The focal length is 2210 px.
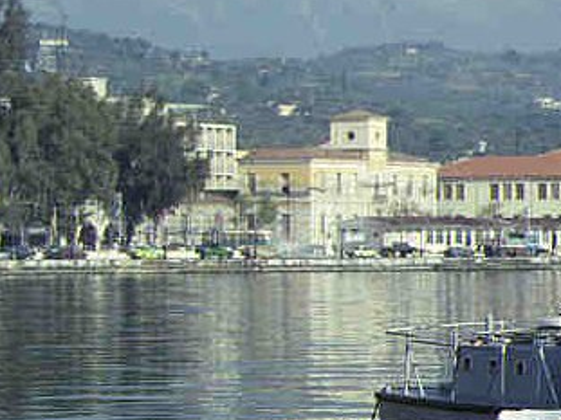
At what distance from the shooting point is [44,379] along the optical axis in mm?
58501

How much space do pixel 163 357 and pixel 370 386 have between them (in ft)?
49.4

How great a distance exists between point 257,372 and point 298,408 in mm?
13255

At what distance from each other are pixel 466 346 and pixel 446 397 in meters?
1.67

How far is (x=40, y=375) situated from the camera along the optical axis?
59988mm

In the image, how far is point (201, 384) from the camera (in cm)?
5655

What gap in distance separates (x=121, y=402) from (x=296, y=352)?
70.1 ft

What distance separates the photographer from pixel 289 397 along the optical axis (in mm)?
52003

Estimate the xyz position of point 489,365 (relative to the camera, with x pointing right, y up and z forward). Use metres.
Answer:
(2.46, -1.82, 25.85)

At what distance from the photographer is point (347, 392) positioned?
52.7m

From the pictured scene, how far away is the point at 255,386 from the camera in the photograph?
56031 millimetres

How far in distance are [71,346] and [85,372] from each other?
42.0ft

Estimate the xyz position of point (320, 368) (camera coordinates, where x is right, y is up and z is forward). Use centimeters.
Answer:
(112, -450, 6269)

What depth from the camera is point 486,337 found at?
91.8 feet

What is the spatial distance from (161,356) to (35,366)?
636 cm

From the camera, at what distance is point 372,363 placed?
64.7m

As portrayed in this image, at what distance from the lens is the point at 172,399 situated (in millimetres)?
51387

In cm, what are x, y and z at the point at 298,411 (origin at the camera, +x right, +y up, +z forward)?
(39, -432, 4730)
